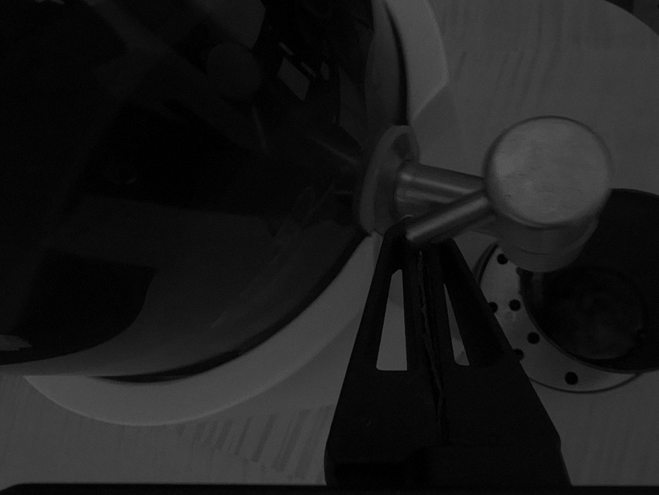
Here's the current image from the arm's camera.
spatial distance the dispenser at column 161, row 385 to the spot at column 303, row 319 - 5.2 cm.
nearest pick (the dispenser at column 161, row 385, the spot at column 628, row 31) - The dispenser at column 161, row 385.
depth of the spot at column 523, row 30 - 39.3 cm.
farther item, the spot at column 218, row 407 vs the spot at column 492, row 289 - The spot at column 492, row 289.
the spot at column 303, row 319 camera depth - 13.0 cm.
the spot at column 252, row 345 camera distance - 13.8 cm.
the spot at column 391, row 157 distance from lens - 12.4 cm.
